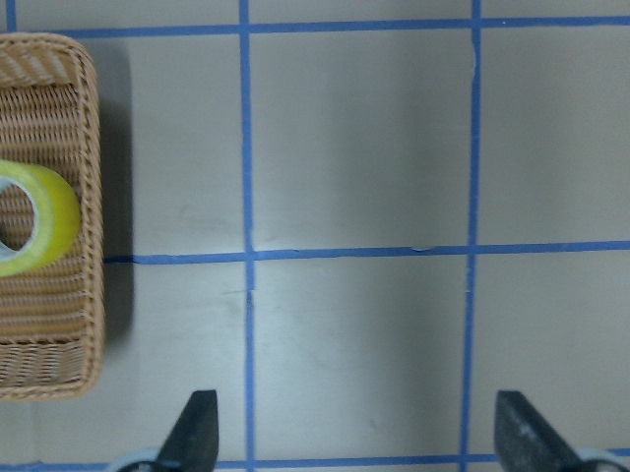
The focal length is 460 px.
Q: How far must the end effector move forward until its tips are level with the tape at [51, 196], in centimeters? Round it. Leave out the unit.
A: 28
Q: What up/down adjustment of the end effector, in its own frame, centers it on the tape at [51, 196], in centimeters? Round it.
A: up: 7
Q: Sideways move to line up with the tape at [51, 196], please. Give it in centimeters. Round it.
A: left: 27
